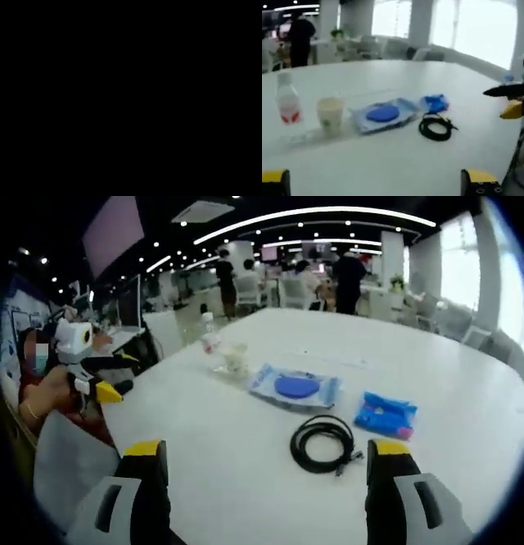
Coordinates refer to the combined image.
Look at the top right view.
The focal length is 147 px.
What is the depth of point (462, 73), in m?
1.280
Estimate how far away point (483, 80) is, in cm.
119.4
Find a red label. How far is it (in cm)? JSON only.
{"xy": [294, 116], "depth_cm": 28.4}
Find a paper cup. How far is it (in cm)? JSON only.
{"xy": [330, 114], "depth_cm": 32.4}
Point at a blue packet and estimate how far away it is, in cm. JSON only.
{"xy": [433, 103], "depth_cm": 53.9}
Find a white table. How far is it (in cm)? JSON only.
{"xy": [376, 75], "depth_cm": 83.8}
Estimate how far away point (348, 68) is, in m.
0.956
